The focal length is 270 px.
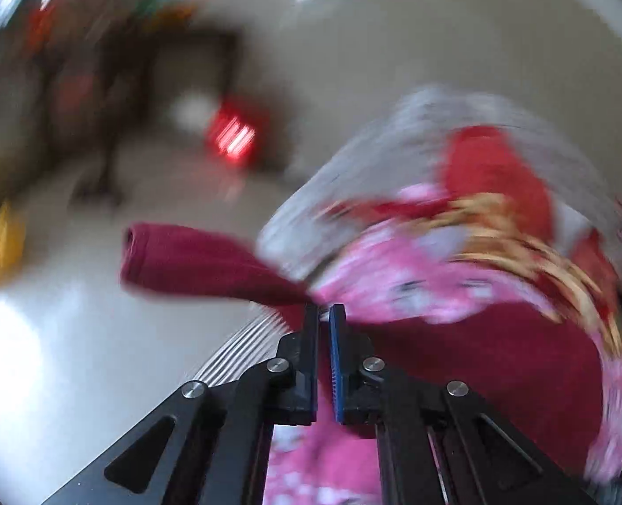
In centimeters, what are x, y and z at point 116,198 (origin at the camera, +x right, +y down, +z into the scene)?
(-85.3, -23.2, 95.4)

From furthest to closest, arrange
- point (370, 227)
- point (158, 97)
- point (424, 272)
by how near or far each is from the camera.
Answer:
point (158, 97)
point (370, 227)
point (424, 272)

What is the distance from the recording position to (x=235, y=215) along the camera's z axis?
3.916ft

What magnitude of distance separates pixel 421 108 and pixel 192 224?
3.274ft

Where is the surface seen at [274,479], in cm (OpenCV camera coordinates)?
(-3.4, 19.6, 17.2)

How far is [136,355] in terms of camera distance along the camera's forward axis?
2.233ft

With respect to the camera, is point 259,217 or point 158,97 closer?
point 259,217

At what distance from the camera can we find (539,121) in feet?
2.13

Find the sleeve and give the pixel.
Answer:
[184,259]

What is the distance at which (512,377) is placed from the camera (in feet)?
0.77

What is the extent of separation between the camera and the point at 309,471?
183 mm

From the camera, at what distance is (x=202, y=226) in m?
1.10

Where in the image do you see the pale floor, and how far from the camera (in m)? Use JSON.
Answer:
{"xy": [105, 334], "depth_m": 0.681}

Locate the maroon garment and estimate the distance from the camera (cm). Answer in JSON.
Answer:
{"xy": [479, 365], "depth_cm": 24.4}

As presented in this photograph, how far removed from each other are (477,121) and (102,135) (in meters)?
1.35

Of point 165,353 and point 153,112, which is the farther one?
point 153,112

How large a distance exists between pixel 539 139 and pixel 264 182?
51.65 inches

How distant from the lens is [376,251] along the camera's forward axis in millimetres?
365

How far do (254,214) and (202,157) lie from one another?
578mm

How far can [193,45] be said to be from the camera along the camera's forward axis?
0.86 m
